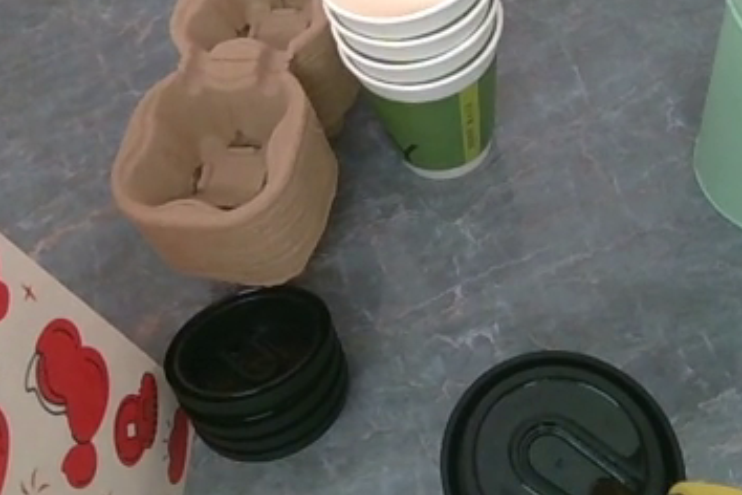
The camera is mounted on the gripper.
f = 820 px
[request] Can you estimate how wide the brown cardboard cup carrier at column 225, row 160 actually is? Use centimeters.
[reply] 11.2 centimeters
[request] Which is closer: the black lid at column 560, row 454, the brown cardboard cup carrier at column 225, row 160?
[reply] the black lid
